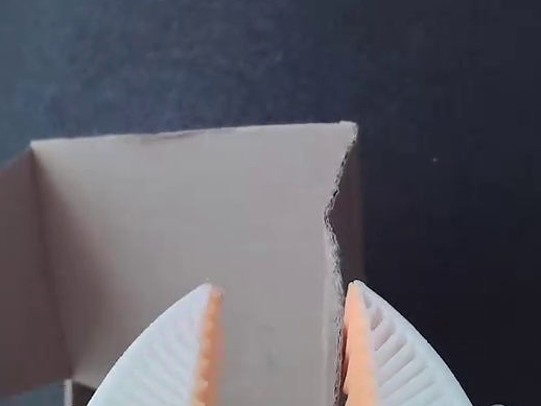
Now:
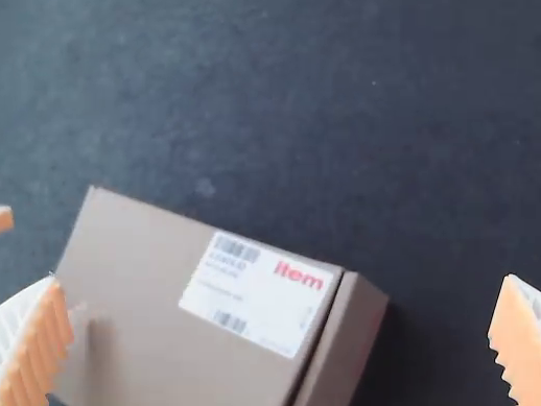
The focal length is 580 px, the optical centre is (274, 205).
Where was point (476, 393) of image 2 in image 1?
out of view
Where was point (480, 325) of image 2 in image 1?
out of view
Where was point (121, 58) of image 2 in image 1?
[114, 123]
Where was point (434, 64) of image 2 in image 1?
[511, 125]
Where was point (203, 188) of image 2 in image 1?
hidden
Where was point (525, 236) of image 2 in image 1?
out of view
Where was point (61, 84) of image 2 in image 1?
hidden
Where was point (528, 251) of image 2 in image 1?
out of view
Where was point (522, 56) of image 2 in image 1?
out of view
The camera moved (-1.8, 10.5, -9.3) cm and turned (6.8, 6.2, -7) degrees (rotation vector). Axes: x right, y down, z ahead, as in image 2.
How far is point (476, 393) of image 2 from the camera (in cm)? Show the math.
Same point in image 1: out of view, so can't triangulate
Depth ≈ 30.2 cm
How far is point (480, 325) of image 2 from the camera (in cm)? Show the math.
Same point in image 1: out of view, so can't triangulate
Depth ≈ 31.5 cm
